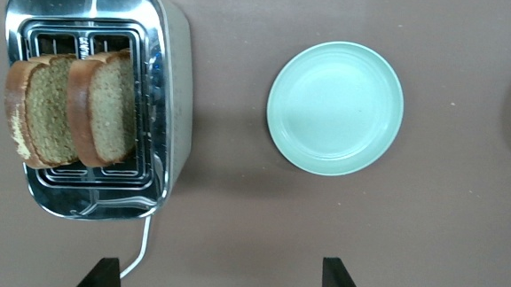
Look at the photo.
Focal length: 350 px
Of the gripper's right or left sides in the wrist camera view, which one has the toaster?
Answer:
left
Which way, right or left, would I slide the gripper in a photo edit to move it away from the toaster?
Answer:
right
